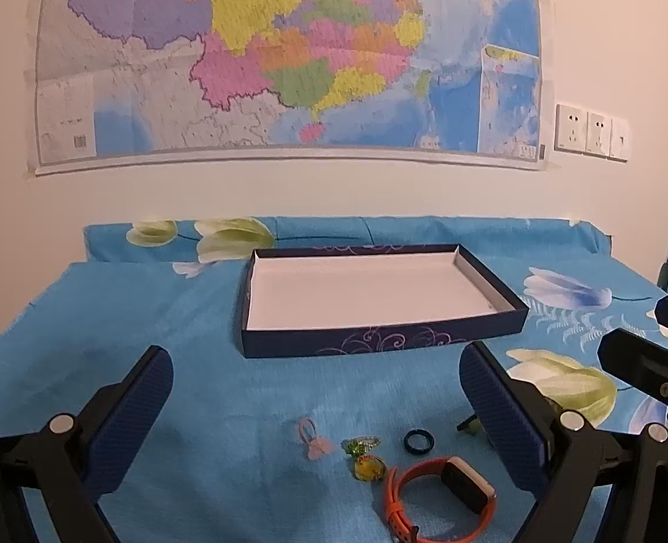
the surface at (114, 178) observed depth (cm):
49.2
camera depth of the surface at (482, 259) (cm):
52.7
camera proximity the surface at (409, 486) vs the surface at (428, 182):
surface at (409, 486)
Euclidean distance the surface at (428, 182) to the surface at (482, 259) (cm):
15.3
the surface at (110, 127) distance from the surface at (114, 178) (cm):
8.6
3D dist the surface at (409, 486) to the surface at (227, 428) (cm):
13.6
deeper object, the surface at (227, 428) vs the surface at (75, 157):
surface at (75, 157)
